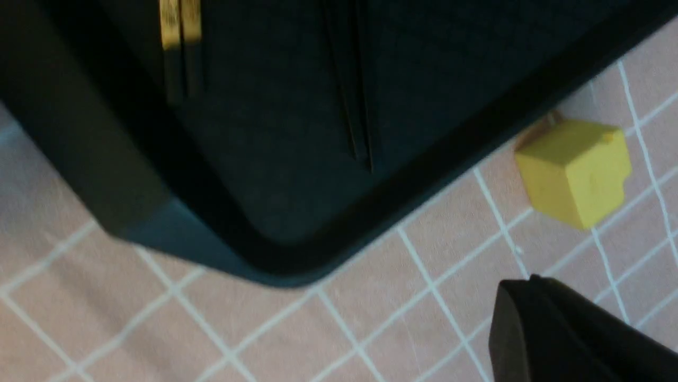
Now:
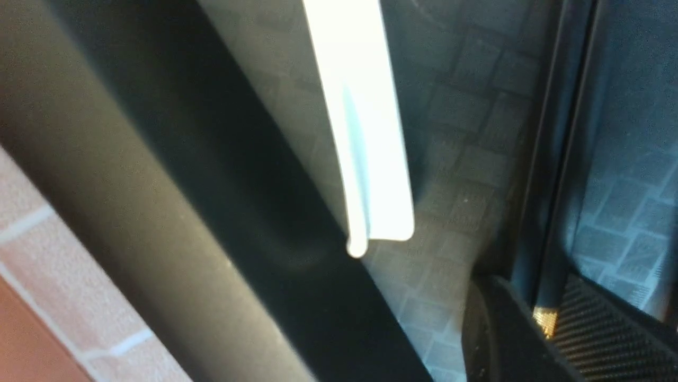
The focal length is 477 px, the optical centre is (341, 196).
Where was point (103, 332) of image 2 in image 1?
out of view
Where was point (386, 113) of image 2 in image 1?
out of view
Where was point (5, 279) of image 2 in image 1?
out of view
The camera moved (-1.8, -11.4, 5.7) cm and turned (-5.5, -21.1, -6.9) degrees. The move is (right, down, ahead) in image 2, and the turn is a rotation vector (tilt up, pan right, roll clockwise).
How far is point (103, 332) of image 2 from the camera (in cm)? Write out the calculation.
Same point in image 1: out of view, so can't triangulate
Depth ~ 13.8 cm
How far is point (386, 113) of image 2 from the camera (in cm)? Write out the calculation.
Same point in image 1: out of view, so can't triangulate
Depth ~ 9.1 cm
